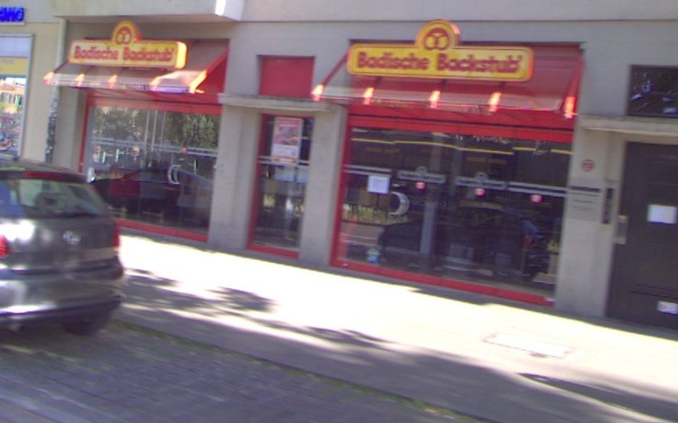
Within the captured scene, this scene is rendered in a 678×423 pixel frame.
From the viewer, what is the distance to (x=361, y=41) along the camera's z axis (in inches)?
477

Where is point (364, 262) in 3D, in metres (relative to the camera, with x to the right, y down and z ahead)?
(0.43, 0.86, 14.25)

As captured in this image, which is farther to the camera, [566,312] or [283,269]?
[283,269]

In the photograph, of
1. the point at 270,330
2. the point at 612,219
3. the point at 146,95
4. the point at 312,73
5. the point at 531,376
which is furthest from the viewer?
the point at 146,95

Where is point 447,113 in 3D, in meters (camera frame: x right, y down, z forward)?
(1.53, -1.33, 11.47)

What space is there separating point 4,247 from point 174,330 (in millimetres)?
2161

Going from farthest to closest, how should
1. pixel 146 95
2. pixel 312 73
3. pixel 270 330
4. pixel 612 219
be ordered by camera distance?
pixel 146 95 → pixel 312 73 → pixel 612 219 → pixel 270 330

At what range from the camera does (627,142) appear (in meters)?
10.3

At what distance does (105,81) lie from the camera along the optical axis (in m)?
15.0

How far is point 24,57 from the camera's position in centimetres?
1582

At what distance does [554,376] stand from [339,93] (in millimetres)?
6213

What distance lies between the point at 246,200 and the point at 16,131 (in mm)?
5703

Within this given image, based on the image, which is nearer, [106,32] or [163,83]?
[163,83]

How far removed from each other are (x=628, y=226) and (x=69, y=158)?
10.1 metres

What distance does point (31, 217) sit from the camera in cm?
588

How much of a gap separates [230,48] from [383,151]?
7317mm

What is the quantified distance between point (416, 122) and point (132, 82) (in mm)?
5684

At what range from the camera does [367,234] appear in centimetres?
1495

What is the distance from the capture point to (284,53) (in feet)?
41.9

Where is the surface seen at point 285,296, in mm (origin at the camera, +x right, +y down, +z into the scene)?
(-656, 988, 9652)

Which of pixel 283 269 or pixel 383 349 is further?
pixel 283 269

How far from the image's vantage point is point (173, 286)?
31.7 feet

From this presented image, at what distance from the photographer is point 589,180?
10.4 meters
